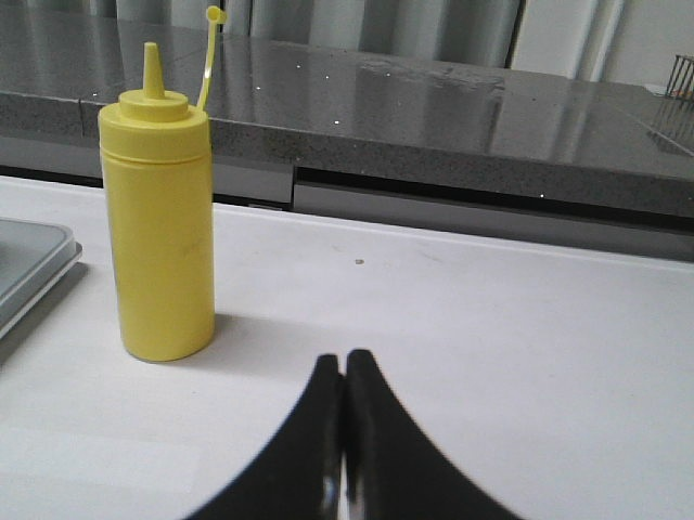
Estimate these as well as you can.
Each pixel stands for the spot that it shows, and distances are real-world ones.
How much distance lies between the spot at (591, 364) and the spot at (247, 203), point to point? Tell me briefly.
Approximately 38.4 cm.
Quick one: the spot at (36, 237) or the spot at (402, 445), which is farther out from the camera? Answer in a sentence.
The spot at (36, 237), it's more distant.
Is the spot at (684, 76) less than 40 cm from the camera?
no
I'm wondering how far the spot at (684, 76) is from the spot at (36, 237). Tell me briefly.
Roughly 104.4 cm.
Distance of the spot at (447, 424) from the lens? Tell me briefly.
Close to 34.3 cm.
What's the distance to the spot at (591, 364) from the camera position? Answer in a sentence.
I'd say 41.2 cm.
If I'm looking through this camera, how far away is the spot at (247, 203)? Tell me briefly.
Looks like 60.8 cm.
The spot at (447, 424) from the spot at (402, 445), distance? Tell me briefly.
Straight line: 28.4 cm.
